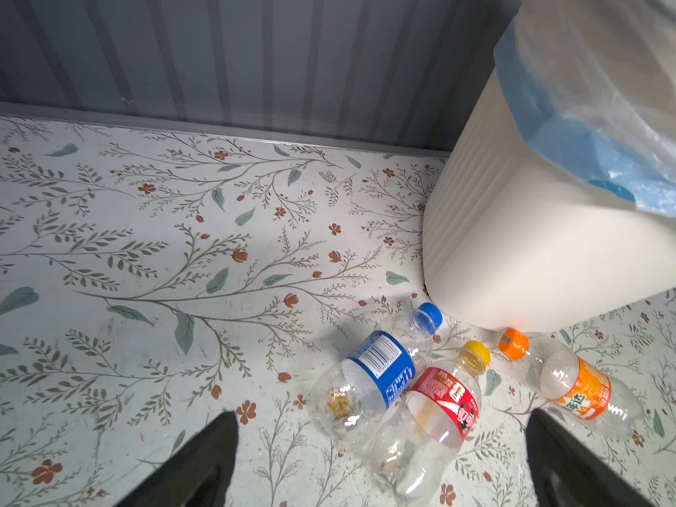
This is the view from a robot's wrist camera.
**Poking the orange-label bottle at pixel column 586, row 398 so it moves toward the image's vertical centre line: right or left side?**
right

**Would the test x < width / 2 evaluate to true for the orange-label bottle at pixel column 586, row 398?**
no

